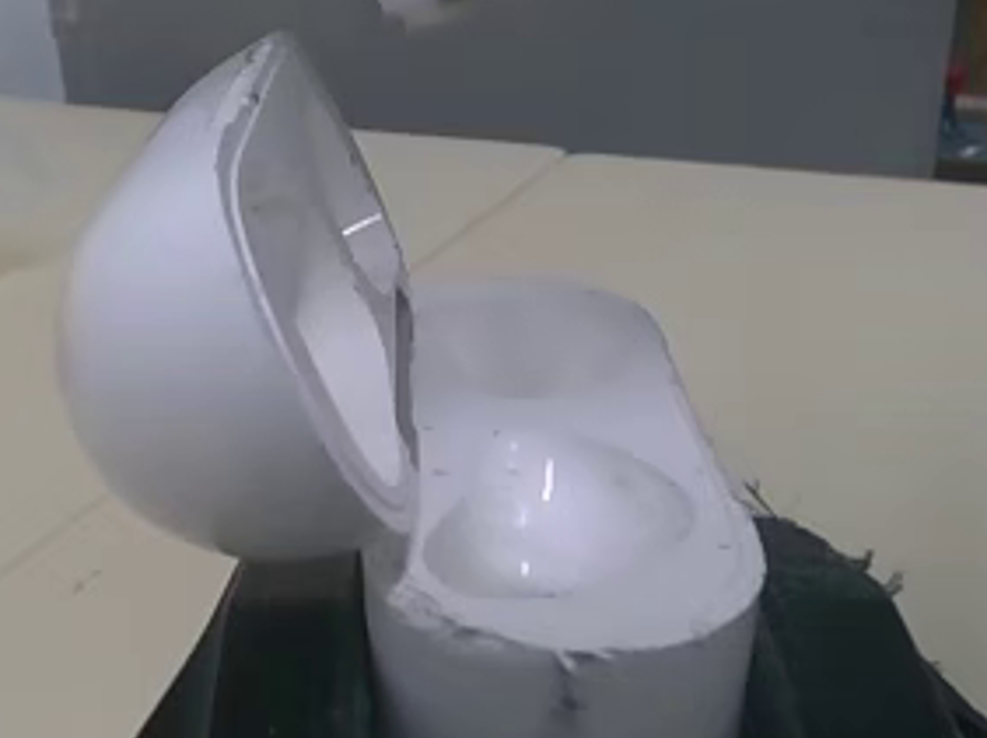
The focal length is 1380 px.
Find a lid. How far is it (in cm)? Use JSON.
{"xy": [236, 316], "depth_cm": 6.6}
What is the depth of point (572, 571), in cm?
6.8
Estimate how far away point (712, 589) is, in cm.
6.8
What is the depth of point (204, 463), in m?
0.069
